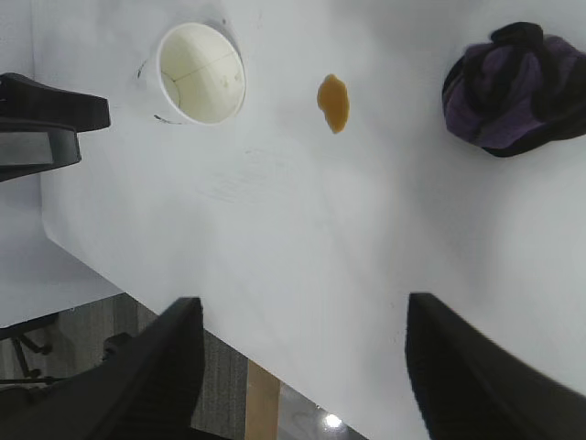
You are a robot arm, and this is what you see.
**Question:** Check which of pixel (210, 418) and pixel (500, 181) is farther from the camera. Answer in a sentence.
**Answer:** Pixel (210, 418) is further away.

**Question:** From where this photo was taken, how far away is pixel (86, 169)? Tell me briefly.
**Answer:** 24.7 in, roughly.

**Question:** Find the distance between pixel (416, 154) and the camera. Tell me briefly.
**Answer:** Looks like 13.1 in.

**Question:** Check whether the distance from the camera to pixel (546, 325) exceeds 7 in.
**Answer:** yes

